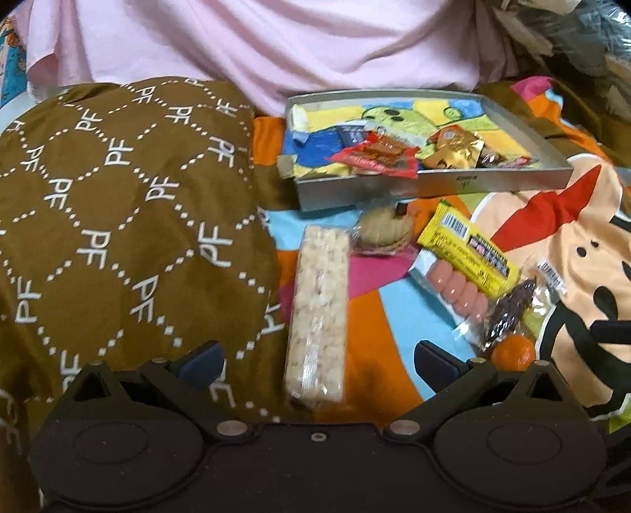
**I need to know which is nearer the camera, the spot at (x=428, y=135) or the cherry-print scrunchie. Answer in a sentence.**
There isn't a cherry-print scrunchie in this view.

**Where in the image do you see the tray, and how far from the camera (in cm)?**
(x=434, y=186), 25.9 centimetres

